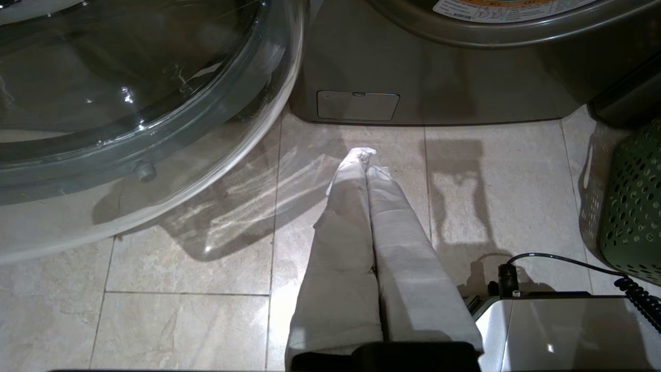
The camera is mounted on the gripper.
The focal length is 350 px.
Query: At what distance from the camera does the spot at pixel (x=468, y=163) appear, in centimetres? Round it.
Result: 81 cm.
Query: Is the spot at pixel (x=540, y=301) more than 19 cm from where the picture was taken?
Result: Yes.
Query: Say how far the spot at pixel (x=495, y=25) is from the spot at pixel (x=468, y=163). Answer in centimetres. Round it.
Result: 34 cm.
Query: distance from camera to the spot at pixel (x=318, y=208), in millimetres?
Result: 774 mm.
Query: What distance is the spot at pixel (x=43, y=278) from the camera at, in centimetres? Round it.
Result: 72 cm.
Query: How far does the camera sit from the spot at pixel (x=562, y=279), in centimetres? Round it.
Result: 74 cm.
